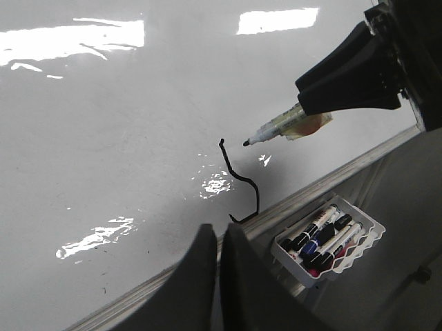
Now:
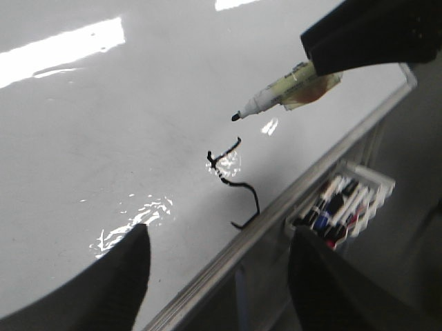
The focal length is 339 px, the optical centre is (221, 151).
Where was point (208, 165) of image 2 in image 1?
[219, 152]
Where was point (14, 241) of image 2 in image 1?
[16, 169]
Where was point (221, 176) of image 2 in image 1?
[229, 165]
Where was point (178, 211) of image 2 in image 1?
[182, 188]
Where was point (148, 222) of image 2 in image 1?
[150, 190]
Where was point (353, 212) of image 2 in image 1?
[343, 245]
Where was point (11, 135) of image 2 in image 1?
[39, 67]
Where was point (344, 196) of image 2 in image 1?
[335, 229]
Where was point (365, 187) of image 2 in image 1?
[358, 224]
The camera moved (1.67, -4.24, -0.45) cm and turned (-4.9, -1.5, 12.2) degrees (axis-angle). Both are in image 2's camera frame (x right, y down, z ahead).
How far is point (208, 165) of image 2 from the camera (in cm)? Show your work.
Match in image 1: (219, 152)
Lens distortion: small
Corrected for the turn = (219, 152) rotated by (4.9, 1.5, -12.2) degrees = (225, 123)
Disparity in y = 123 - 165 = -42 px
Pixels from centre = 123 - 151 = -28 px
Depth = (focal length * move down - pixels from centre * move ahead) / disparity = (339 * (-4.24) - (-28) * (-0.45)) / (-42) = (-1437.36 - 12.6) / (-42) = -1449.96 / (-42) = 34.5 cm
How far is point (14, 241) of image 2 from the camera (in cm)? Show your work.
Match in image 1: (16, 169)
Lens distortion: small
Corrected for the turn = (16, 169) rotated by (4.9, 1.5, -12.2) degrees = (34, 181)
Disparity in y = 181 - 241 = -60 px
Pixels from centre = 181 - 151 = 30 px
Depth = (focal length * move down - pixels from centre * move ahead) / disparity = (339 * (-4.24) - 30 * (-0.45)) / (-60) = (-1437.36 - (-13.5)) / (-60) = -1423.86 / (-60) = 23.7 cm
